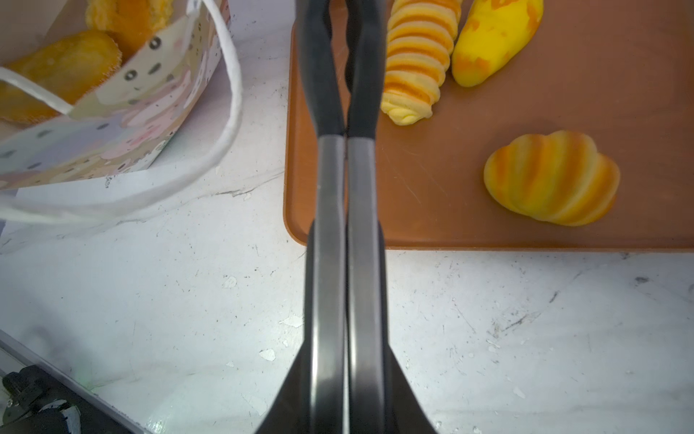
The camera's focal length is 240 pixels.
(1) From this vantage point, how far off is the surface at (496, 39)? [centimeters] A rough figure will do. Format: JSON
Solution: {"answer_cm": 21}
(2) Based on this photo, what's the distance between the surface at (191, 254) and the surface at (86, 196)? [centimeters] A rough figure will do. Format: JSON
Solution: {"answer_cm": 20}
(3) Under 60cm from the camera, the surface at (191, 254)? Format: JSON
Solution: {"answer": true}
(4) From where this photo was taken, how far away is the surface at (86, 196)? [centimeters] A rough figure will do. Format: JSON
Solution: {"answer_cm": 34}
(5) Judging from the image, how far is the surface at (604, 331) from the surface at (563, 268)? [centimeters] A rough figure will do. Format: JSON
Solution: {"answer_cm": 5}
(6) In three-dimensional space, how far apart are the surface at (247, 176) and the surface at (306, 43)? [centimeters] A rough figure will do. Format: JSON
Solution: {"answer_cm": 25}
